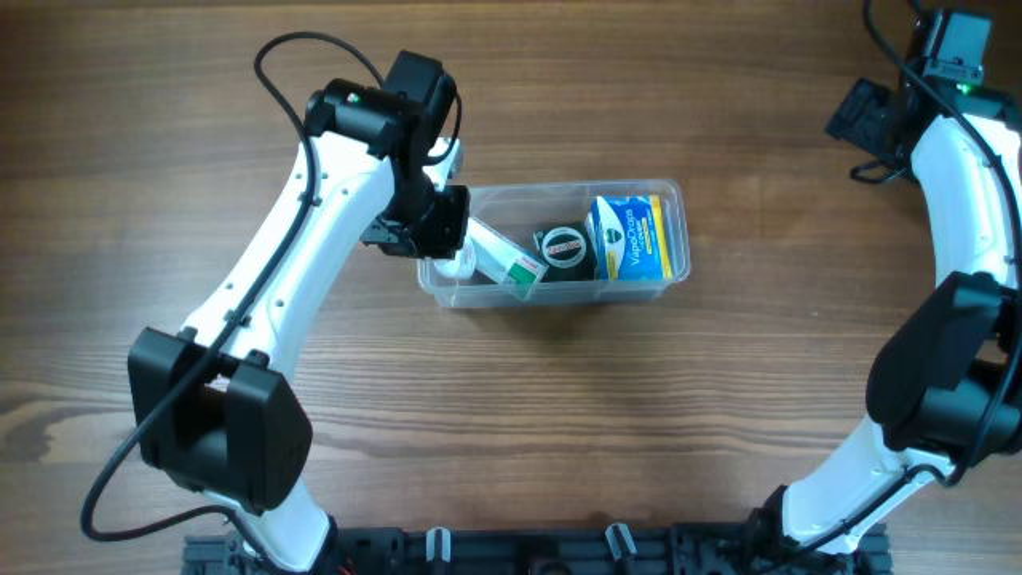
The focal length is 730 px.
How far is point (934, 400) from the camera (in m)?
0.489
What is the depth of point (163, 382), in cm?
42.6
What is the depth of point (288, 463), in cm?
47.6
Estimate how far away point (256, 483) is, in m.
0.453
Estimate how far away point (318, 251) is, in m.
0.474
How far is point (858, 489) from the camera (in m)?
0.587
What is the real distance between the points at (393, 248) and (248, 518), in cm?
28.0
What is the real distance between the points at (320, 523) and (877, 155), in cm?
67.8
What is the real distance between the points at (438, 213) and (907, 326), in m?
0.401
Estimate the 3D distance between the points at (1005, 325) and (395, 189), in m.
0.439
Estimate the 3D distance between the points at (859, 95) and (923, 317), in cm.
39.6
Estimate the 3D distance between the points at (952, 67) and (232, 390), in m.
0.645
